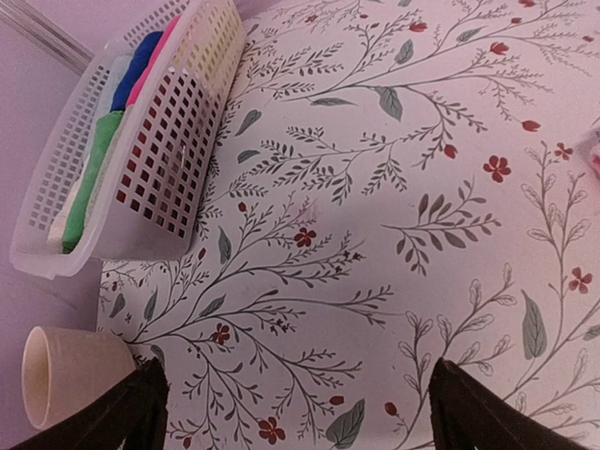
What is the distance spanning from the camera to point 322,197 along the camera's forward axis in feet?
0.694

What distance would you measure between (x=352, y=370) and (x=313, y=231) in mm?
90

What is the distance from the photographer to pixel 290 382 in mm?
175

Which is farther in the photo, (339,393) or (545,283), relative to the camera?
(339,393)

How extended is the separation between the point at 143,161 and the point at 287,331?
14.2cm

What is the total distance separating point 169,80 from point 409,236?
0.196 meters

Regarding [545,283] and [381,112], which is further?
[381,112]

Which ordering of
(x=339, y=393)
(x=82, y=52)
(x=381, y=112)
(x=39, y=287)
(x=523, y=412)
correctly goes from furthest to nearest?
(x=82, y=52), (x=39, y=287), (x=381, y=112), (x=339, y=393), (x=523, y=412)

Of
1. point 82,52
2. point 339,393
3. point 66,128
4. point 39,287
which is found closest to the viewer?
point 339,393

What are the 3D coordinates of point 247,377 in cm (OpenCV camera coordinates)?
(-3.3, 10.2, 19.0)

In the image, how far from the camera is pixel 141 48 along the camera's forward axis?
329mm

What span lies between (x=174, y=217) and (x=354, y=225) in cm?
13.1

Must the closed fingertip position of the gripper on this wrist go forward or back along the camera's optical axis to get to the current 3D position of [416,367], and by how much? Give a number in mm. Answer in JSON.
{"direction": "forward", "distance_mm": 52}

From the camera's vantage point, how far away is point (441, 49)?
20.7 cm

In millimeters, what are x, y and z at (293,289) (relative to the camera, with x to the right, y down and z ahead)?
(-2, 43, 198)

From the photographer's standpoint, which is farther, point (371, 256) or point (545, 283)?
point (371, 256)

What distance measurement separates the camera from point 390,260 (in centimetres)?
17.4

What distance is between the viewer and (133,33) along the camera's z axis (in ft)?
1.156

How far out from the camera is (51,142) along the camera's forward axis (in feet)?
1.036

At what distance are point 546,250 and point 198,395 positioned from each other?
24.1 centimetres

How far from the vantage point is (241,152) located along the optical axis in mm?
269

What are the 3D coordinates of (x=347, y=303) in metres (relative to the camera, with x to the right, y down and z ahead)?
(0.029, 0.047, 0.177)

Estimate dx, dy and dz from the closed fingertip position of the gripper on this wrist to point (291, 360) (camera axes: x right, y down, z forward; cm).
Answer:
(-0.4, 3.2, 8.7)

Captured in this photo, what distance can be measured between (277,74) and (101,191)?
0.202 meters

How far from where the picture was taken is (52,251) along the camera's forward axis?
26.4cm

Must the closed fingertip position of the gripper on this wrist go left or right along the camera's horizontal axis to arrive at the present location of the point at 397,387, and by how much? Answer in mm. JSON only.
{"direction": "right", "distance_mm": 52}

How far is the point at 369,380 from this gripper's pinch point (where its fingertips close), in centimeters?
7.9
